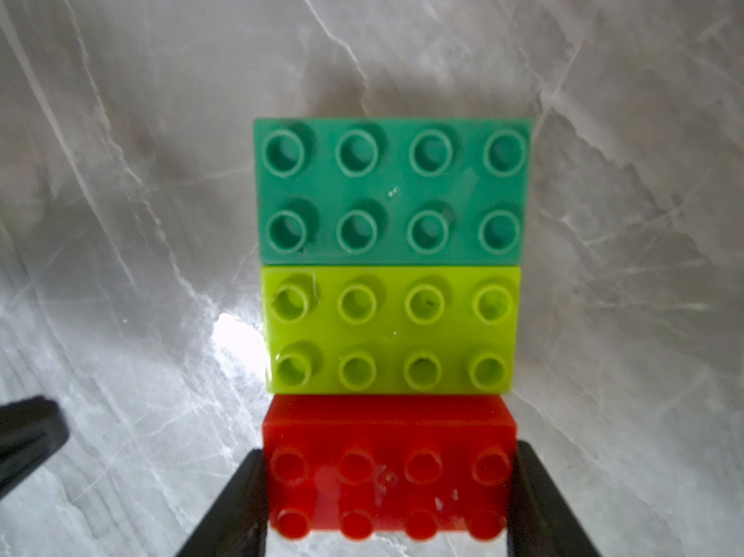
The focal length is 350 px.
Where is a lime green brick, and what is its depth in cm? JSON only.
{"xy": [388, 330], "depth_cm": 8.6}
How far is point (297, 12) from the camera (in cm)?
11.1
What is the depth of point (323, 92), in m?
0.115
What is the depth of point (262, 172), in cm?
8.1
